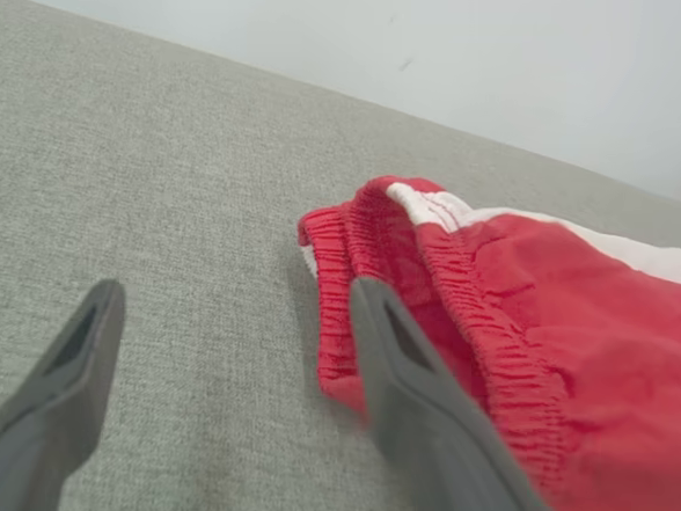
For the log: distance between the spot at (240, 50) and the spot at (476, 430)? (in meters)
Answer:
0.538
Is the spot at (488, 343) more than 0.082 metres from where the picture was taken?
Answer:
Yes
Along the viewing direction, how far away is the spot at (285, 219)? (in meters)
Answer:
0.246
